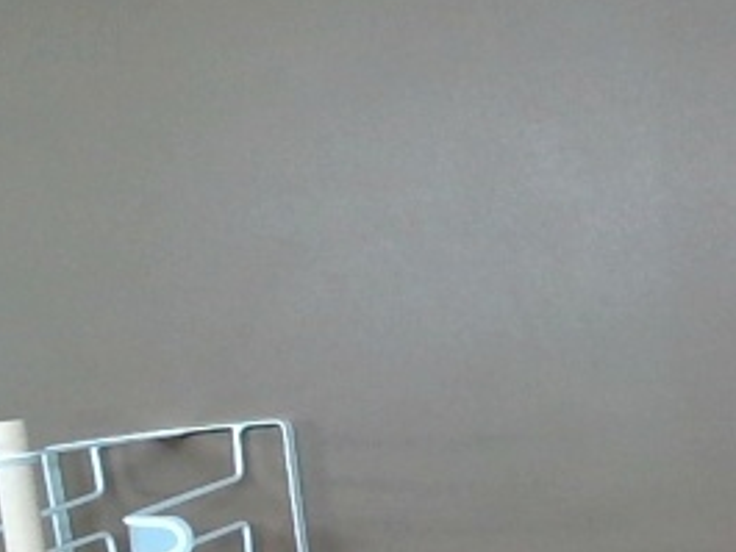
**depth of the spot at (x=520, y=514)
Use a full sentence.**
The spot at (x=520, y=514) is at a depth of 55.6 centimeters.

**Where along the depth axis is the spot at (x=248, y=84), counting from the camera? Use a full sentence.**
Looking through the camera, the spot at (x=248, y=84) is about 59.9 centimeters away.

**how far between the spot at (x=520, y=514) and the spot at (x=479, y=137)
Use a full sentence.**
A straight line from the spot at (x=520, y=514) to the spot at (x=479, y=137) would be 19.9 centimeters long.

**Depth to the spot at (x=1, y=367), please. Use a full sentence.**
The spot at (x=1, y=367) appears at a camera distance of 61.4 centimeters.

